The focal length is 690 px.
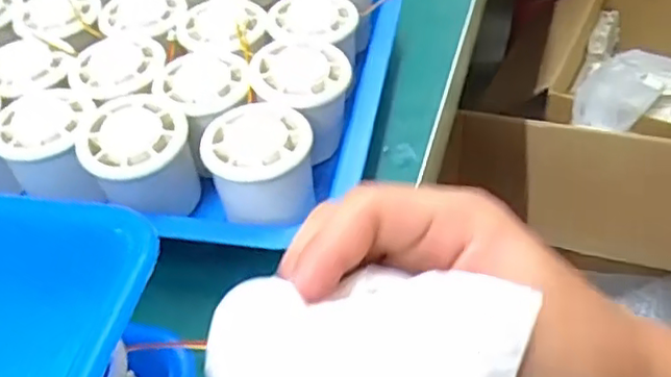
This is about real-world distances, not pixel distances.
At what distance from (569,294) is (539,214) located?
725mm

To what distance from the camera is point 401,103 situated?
460 millimetres

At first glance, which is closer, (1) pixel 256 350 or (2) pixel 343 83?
(1) pixel 256 350

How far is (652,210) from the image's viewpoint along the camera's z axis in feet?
2.86

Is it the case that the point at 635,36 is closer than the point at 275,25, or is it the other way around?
the point at 275,25

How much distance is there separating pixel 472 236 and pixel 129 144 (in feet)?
0.68

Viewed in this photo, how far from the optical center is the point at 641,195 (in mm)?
868

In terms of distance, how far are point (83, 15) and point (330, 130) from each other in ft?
0.62

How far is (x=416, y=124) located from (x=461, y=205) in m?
0.23

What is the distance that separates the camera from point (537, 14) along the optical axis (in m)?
1.26

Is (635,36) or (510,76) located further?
(510,76)

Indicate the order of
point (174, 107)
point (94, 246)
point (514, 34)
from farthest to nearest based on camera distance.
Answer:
1. point (514, 34)
2. point (174, 107)
3. point (94, 246)

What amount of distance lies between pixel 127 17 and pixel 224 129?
0.459 ft

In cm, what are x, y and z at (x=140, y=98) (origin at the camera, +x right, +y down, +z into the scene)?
(-10.8, -5.0, 38.3)

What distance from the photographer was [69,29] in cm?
44.4

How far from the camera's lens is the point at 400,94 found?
46.9cm

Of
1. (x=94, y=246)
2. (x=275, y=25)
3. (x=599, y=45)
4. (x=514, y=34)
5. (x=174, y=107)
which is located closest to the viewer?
(x=94, y=246)

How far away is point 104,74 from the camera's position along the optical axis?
40.8cm

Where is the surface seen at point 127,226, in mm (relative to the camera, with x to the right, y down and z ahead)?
(-86, 16, 286)

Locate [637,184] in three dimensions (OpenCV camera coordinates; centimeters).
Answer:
(37.7, -0.5, 86.5)

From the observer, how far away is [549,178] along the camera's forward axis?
0.89 m

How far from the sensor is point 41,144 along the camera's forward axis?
37.2 cm

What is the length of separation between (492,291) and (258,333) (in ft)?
0.22
